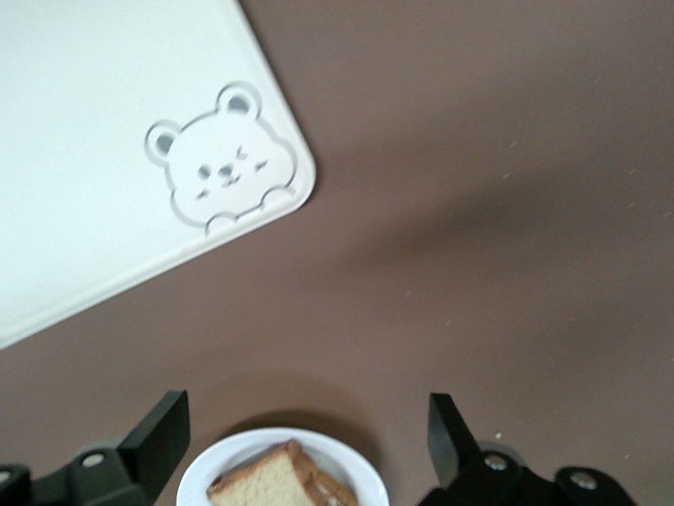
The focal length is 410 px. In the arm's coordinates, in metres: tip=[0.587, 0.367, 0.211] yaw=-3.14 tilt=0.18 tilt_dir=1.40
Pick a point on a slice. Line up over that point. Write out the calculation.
Slice: at (264, 487)
Where the gripper would land: (332, 252)
Gap right in the image ~ -0.069 m
Gap up in the image ~ -0.231 m
Image right, in the arm's axes = (cos(yaw), sin(yaw)) = (cos(-3.14), sin(-3.14)) = (-1.000, -0.002)
Image up, in the arm's axes = (-sin(yaw), cos(yaw)) = (0.002, -1.000)
Move = gap right * image right + gap up * image up = -0.069 * (-1.000, -0.002) + (-0.231) * (0.002, -1.000) = (0.069, 0.231) m
Target = tip + move = (0.587, 0.367) + (0.069, 0.231) = (0.656, 0.598) m
Distance to move = sqrt(0.069**2 + 0.231**2) = 0.241 m
Lined up before the move (within 0.02 m)? 0.241 >= 0.02, so no
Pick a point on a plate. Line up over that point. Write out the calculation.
Plate: at (211, 475)
Where the gripper would land: (332, 252)
Gap right in the image ~ -0.132 m
Gap up in the image ~ -0.242 m
Image right, in the arm's axes = (cos(yaw), sin(yaw)) = (cos(-3.14), sin(-3.14)) = (-1.000, -0.002)
Image up, in the arm's axes = (-sin(yaw), cos(yaw)) = (0.002, -1.000)
Move = gap right * image right + gap up * image up = -0.132 * (-1.000, -0.002) + (-0.242) * (0.002, -1.000) = (0.132, 0.242) m
Target = tip + move = (0.587, 0.367) + (0.132, 0.242) = (0.719, 0.609) m
Distance to move = sqrt(0.132**2 + 0.242**2) = 0.276 m
Lined up before the move (within 0.02 m)? 0.276 >= 0.02, so no
